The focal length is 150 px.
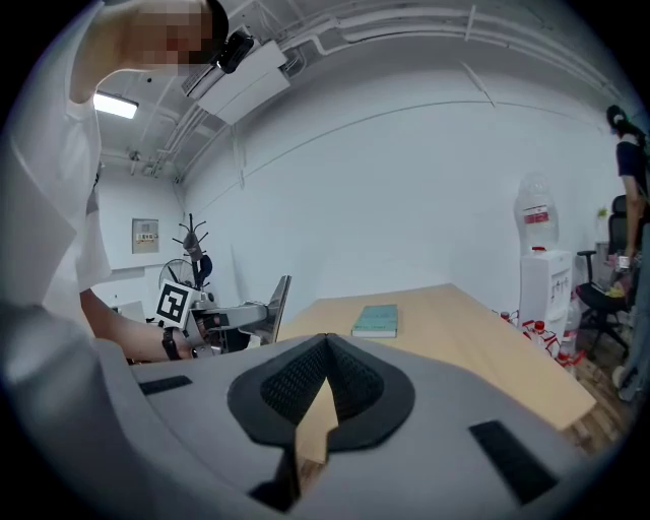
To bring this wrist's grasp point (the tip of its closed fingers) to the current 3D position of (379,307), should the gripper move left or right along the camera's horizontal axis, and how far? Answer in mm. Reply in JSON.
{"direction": "right", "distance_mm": 270}

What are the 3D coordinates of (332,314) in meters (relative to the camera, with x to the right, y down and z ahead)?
(0.034, 0.332, 0.854)

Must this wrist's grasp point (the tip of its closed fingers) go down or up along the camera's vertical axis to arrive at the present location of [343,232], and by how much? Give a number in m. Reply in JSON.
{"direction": "up", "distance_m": 0.242}

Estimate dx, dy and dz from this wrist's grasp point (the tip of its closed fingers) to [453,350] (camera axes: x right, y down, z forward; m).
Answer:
(0.373, 0.219, 0.219)

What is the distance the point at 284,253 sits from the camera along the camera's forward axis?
4.464 ft

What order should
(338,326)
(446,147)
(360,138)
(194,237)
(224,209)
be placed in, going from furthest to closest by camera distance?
(224,209), (194,237), (360,138), (446,147), (338,326)

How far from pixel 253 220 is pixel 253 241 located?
0.701ft

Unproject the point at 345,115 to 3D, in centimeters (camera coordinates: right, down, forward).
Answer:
(16.8, -125.5, 106.2)

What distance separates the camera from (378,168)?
1.011 m

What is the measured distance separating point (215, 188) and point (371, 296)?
2342 millimetres

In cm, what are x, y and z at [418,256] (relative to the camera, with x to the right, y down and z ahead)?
(62.9, -0.4, 95.5)

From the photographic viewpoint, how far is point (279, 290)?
272mm

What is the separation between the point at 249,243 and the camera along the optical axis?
5.034 ft

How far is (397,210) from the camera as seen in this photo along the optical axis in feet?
3.239

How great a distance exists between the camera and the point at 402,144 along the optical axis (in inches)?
36.48

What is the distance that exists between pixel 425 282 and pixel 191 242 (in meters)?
1.976

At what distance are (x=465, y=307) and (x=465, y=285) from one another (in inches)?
18.17

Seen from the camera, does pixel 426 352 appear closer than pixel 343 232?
Yes

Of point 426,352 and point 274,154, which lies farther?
point 274,154

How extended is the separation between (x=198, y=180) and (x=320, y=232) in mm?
2470

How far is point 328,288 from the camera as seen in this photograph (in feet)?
4.005

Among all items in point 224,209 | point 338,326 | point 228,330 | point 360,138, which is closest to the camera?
point 228,330

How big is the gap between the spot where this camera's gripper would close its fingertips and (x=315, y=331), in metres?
0.644

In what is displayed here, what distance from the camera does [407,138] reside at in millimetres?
906

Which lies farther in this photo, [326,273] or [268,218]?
[268,218]

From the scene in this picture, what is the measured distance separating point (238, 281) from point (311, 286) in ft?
3.268

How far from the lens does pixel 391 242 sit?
3.340 feet
